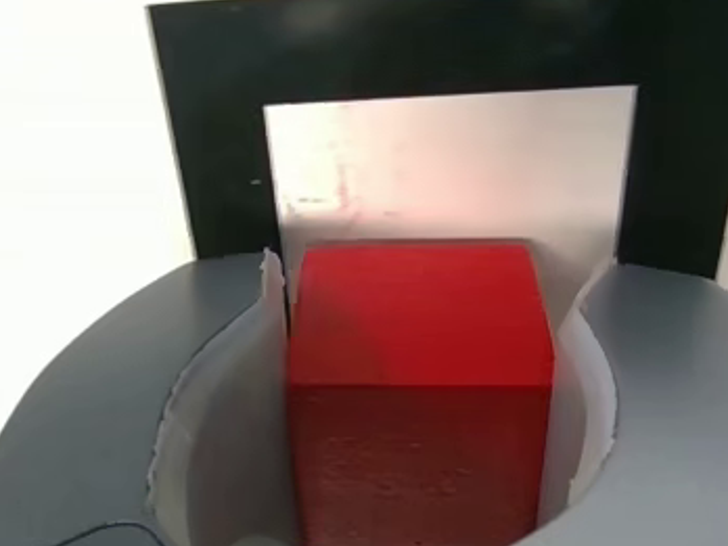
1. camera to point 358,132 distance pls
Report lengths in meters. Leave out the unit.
0.146
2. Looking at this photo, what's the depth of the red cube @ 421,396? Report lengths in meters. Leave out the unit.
0.121
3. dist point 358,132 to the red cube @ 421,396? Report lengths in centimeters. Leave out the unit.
5.0
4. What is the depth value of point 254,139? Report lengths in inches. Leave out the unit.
5.8
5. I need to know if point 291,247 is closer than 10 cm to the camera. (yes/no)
No
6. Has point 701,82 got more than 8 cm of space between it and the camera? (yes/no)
Yes
